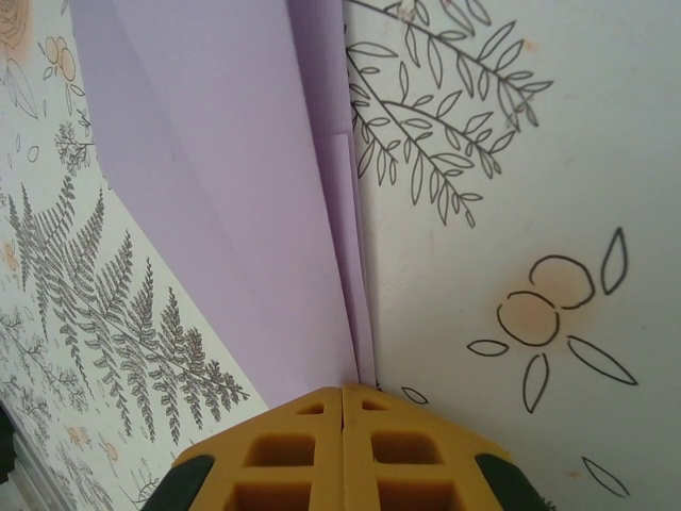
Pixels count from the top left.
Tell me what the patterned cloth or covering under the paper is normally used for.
covering and decorating a surface
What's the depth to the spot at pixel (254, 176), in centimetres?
9.3 centimeters.
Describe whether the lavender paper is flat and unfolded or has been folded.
The lavender paper has been folded into layers.
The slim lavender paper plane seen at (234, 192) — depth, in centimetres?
9.8 centimeters.
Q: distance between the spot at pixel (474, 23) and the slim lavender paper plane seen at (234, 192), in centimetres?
6.1 centimeters.
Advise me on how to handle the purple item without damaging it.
Grip it lightly along its folded layers so that it doesn't crumple or bend.
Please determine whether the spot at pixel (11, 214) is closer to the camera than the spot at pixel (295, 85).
No.
